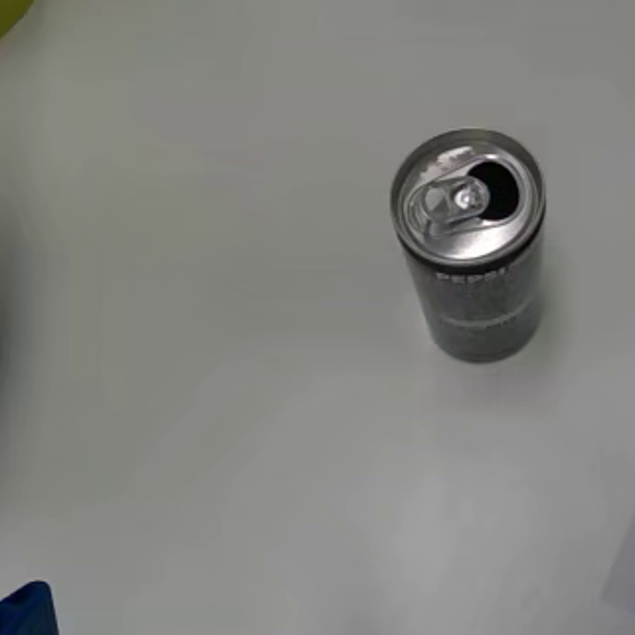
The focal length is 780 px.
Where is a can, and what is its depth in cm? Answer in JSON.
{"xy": [467, 228], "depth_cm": 26.0}
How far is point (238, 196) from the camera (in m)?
0.407
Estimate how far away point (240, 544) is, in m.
0.350
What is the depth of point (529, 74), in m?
0.392
